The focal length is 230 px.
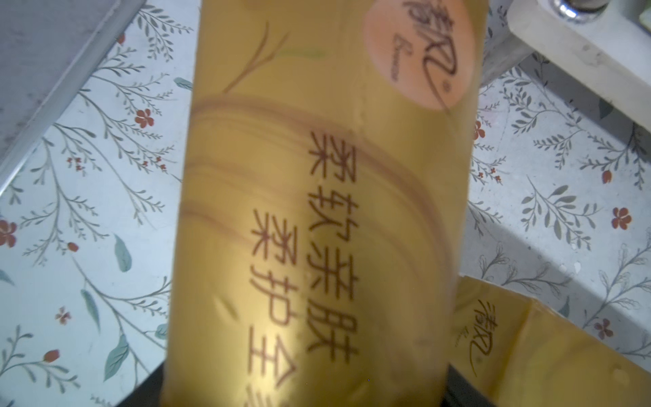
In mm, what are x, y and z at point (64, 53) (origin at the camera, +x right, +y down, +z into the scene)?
(-225, -128, 208)

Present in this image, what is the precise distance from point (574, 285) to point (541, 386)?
0.419ft

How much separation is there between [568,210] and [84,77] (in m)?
0.376

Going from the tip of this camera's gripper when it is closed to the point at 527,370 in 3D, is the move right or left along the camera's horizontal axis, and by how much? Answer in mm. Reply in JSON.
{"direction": "right", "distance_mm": 89}

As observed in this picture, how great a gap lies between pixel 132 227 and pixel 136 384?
10.2 cm

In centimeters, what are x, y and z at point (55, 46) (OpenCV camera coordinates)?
(-22.6, -12.9, 20.2)

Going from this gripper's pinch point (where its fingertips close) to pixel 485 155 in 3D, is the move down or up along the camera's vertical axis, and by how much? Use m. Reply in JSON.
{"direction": "up", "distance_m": 0.083}

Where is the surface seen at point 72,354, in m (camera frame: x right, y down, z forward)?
(-0.165, 0.100, 0.158)

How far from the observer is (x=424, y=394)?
5.9cm

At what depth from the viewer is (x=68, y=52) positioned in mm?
211

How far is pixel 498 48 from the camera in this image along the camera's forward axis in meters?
0.145

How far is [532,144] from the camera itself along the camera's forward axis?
0.174 m

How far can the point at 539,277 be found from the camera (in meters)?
0.168

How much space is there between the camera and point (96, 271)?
16.2 cm

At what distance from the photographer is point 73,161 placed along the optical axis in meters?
0.167

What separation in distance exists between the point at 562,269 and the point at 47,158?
0.387 m

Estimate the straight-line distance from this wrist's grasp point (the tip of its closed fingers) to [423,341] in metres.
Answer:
0.048

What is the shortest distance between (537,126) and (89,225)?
1.121 feet

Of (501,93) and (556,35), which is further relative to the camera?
(501,93)

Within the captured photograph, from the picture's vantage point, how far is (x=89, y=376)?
0.157m

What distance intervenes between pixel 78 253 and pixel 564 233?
35.6cm

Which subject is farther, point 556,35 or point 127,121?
point 127,121

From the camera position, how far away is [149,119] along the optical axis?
0.559ft

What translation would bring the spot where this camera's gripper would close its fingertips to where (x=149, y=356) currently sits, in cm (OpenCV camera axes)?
(-11.2, 5.1, 6.4)
